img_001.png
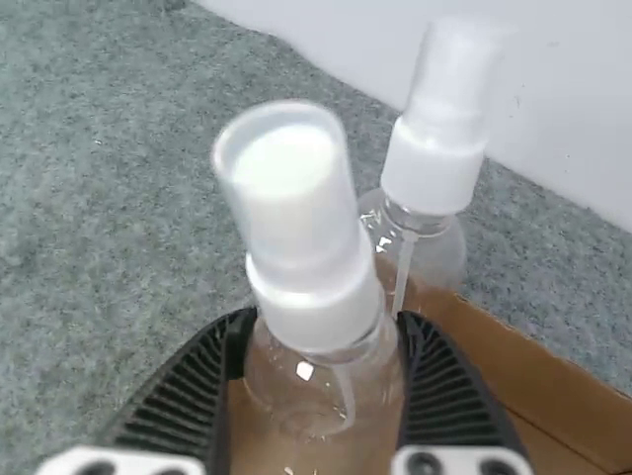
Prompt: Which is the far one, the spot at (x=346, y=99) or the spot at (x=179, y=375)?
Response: The spot at (x=346, y=99).

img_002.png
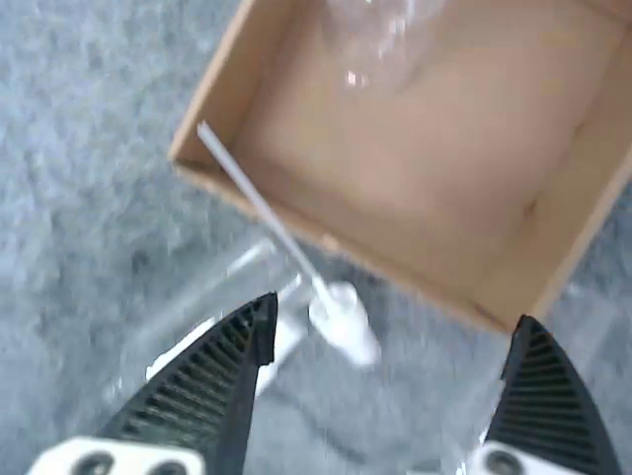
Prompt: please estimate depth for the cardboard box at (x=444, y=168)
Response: Around 21.5 cm.

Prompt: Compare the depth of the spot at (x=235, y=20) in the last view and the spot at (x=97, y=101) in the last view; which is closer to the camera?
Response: The spot at (x=235, y=20) in the last view.

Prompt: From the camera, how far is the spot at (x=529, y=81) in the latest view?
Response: Around 21.2 cm.

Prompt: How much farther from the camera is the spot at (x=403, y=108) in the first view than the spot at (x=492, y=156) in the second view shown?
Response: 9.1 cm.

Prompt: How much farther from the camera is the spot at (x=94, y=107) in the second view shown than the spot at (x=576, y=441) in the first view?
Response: 4.0 cm.

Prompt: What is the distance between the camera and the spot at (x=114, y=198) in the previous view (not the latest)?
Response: Around 23.3 cm.

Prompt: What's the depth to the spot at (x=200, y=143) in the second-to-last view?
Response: Around 26.2 cm.

